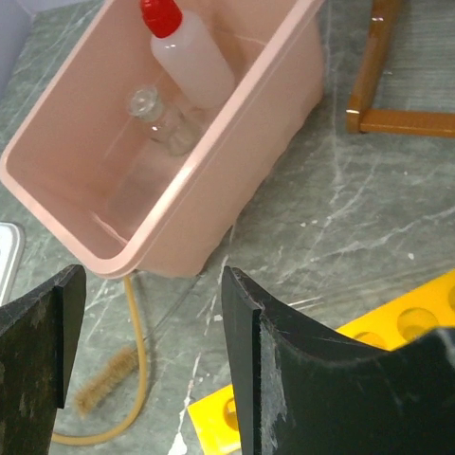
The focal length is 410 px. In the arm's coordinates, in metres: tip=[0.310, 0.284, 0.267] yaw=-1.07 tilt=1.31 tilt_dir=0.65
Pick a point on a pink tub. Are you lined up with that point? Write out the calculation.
Pink tub: at (151, 227)
Going straight down, the gripper lands at: (308, 349)
Error right in the image ~ -0.069 m
Error up in the image ~ 0.073 m
Image right, in the arm's axes = (cos(yaw), sin(yaw)) = (cos(-1.07), sin(-1.07)) = (0.480, -0.877)
Image up, in the arm's axes = (-sin(yaw), cos(yaw)) = (0.877, 0.480)
Move = error right * image right + error up * image up = -0.069 * (0.480, -0.877) + 0.073 * (0.877, 0.480) = (0.031, 0.096) m
Goal = tip + move = (0.310, 0.284) + (0.031, 0.096) = (0.341, 0.380) m
Length of the move = sqrt(0.031**2 + 0.096**2) = 0.101 m
Lined up (within 0.02 m)? 0.101 >= 0.02, so no
